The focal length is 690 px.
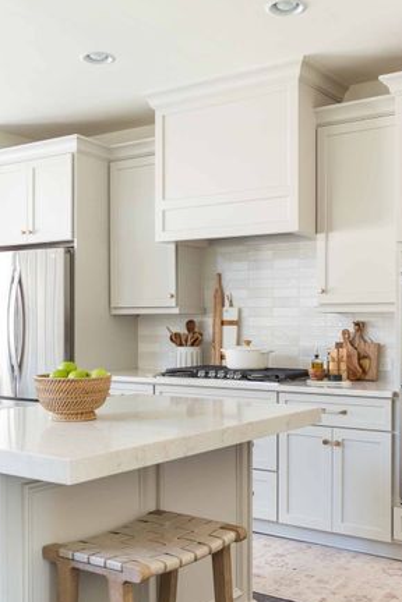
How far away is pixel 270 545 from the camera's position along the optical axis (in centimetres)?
367

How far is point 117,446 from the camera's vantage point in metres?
1.75

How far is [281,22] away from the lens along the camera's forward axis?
3343 millimetres

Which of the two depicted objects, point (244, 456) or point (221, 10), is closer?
point (244, 456)

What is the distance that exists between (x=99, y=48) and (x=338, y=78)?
4.49ft

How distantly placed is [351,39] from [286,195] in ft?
2.80

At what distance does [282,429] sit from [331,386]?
148 cm

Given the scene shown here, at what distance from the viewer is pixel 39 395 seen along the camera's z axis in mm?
2218

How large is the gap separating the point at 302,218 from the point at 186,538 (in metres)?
2.31

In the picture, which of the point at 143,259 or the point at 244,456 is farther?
the point at 143,259

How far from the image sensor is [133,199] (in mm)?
4846

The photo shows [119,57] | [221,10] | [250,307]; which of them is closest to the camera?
[221,10]

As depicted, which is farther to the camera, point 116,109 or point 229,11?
point 116,109

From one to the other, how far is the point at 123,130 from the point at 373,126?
7.09ft

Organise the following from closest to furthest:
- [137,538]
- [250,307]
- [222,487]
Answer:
[137,538] → [222,487] → [250,307]

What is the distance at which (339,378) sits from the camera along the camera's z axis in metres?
3.85

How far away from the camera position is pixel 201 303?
483 cm

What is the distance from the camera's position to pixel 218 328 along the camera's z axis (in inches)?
184

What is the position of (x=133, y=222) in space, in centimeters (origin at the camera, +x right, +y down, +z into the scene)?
(-46, -54, 484)

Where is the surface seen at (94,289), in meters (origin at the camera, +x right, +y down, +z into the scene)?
(-0.73, -0.08, 4.83)

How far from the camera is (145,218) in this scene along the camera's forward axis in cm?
478

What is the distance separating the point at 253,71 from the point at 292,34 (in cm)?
49

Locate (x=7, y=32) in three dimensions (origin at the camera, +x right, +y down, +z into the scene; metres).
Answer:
(-0.95, -1.33, 3.57)
